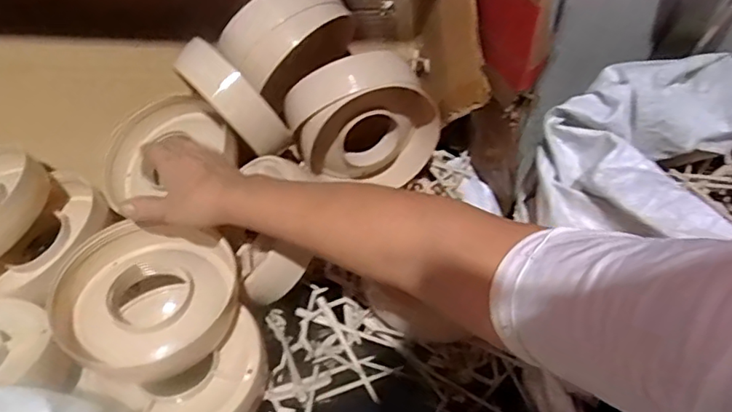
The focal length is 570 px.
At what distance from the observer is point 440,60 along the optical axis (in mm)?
679

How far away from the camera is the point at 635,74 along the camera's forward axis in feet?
1.660

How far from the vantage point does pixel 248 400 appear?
1.658 ft

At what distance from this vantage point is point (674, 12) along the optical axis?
0.593m

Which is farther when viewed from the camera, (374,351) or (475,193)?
(475,193)

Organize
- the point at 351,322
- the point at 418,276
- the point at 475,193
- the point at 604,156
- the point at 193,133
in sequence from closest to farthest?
the point at 418,276 → the point at 604,156 → the point at 351,322 → the point at 193,133 → the point at 475,193

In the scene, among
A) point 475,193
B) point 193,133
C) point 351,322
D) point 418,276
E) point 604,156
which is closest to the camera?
point 418,276

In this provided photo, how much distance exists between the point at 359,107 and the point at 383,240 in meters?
0.268

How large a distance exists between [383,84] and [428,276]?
0.291 meters

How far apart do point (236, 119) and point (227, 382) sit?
10.34 inches

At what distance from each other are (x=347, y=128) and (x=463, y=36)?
0.166 meters

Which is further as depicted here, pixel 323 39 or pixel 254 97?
pixel 323 39

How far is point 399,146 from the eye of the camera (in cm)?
67.7

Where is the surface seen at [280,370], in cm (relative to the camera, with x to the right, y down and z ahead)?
(-8.7, 16.8, 57.4)

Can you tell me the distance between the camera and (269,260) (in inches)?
21.37

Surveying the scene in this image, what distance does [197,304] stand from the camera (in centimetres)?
54.7

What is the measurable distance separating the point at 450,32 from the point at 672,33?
0.239m

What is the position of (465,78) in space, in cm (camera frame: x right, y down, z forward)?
(11.1, -14.2, 63.1)

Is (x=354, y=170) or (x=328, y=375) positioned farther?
(x=354, y=170)

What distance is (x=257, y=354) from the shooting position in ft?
1.701

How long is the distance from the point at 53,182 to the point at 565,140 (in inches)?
21.38

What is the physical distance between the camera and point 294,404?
51.8 centimetres

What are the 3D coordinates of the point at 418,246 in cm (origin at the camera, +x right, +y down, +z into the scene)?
(3.4, 2.6, 36.1)
